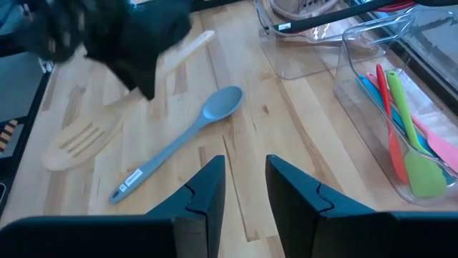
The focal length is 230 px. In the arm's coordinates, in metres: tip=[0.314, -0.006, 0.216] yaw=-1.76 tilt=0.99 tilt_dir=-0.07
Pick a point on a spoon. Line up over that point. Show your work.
Spoon: at (223, 102)
Where the gripper would land: (267, 245)
Offset right in the image ≈ -0.055 m
Offset up in the image ≈ 0.227 m
Image right, in the arm's axes = (cos(yaw), sin(yaw)) = (cos(-1.76), sin(-1.76)) = (-0.188, -0.982)
Image up, in the arm's axes = (-sin(yaw), cos(yaw)) = (0.982, -0.188)
Move = offset right × image right + offset up × image up = -0.055 × (-0.188, -0.982) + 0.227 × (0.982, -0.188) = (0.233, 0.011) m
New position = tip + move = (0.314, -0.006) + (0.233, 0.011) = (0.547, 0.005) m
Length of the move = √(0.233² + 0.011²) = 0.233 m
Lined up already (within 0.02 m)? 0.233 ≥ 0.02, so no
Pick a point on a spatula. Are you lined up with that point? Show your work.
Spatula: at (426, 179)
Where the gripper would land: (267, 245)
Offset right in the image ≈ 0.214 m
Offset up in the image ≈ 0.073 m
Image right, in the arm's axes = (cos(yaw), sin(yaw)) = (cos(-1.76), sin(-1.76)) = (-0.188, -0.982)
Image up, in the arm's axes = (-sin(yaw), cos(yaw)) = (0.982, -0.188)
Move = offset right × image right + offset up × image up = 0.214 × (-0.188, -0.982) + 0.073 × (0.982, -0.188) = (0.031, -0.224) m
New position = tip + move = (0.314, -0.006) + (0.031, -0.224) = (0.345, -0.230) m
Length of the move = √(0.031² + (-0.224)²) = 0.226 m
Lined up (within 0.02 m)? 0.226 ≥ 0.02, so no
